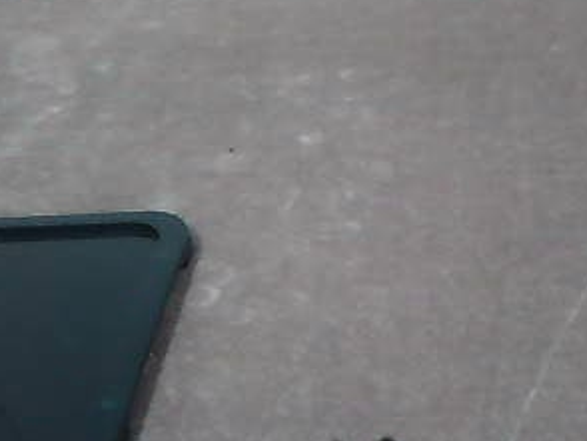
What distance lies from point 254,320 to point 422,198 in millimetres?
110

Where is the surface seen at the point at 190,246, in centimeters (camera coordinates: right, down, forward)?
(-4.3, 1.1, 38.4)

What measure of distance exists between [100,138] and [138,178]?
57 mm

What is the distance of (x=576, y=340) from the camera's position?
0.31 m

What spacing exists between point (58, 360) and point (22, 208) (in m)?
0.12

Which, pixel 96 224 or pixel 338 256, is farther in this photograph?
pixel 96 224

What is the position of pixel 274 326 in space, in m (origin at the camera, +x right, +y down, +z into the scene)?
(-0.007, 0.040, 0.337)

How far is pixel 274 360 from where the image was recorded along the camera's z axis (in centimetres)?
32.0

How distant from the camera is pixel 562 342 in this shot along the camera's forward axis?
0.31 metres

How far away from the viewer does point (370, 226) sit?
0.39 metres

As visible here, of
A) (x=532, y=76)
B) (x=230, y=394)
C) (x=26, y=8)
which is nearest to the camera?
(x=230, y=394)

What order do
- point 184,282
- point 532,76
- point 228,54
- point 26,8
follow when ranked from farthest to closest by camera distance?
point 26,8 > point 228,54 > point 532,76 > point 184,282

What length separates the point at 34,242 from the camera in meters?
0.40

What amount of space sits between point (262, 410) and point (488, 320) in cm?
9.1

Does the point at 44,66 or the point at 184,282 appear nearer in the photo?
the point at 184,282

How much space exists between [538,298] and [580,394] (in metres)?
0.05

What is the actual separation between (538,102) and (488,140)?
0.05 meters

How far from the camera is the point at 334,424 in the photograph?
29.0cm

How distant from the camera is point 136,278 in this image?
36.6cm

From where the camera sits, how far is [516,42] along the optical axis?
55.8 centimetres

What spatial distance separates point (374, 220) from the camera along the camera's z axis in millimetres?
394

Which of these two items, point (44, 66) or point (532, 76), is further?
point (44, 66)

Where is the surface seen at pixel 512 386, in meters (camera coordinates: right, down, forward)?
(0.073, 0.056, 0.296)
